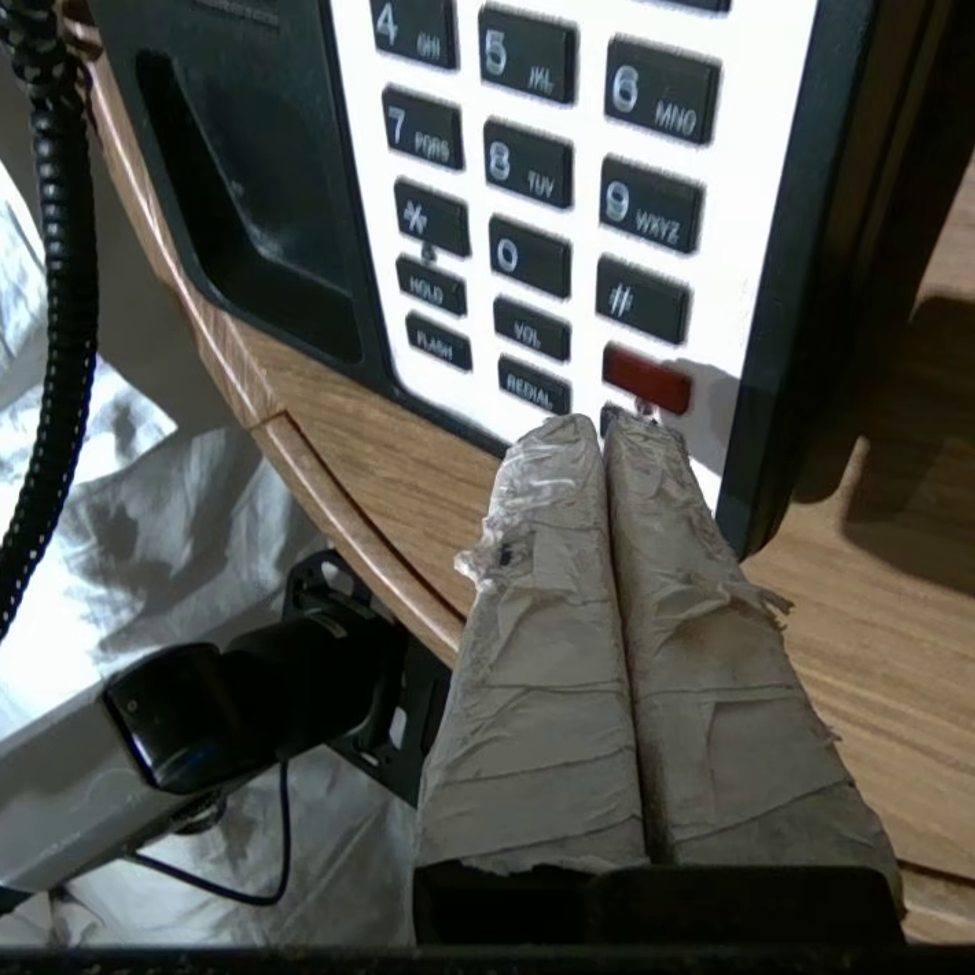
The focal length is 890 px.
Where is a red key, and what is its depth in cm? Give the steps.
Location: (647, 381)
Opposite edges: (604, 364), (690, 400)
Size in pixels = √((690 - 604)² + (400 - 364)²) = 93 px
Physical size ≈ 1.5 cm
Distance = focal length · physical size / size in pixels = 890 · 1.5 / 93 = 14.4 cm
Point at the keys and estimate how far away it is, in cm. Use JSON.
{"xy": [533, 165], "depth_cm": 12.3}
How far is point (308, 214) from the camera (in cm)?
17.3
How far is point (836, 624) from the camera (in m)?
0.186
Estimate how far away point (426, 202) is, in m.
0.140
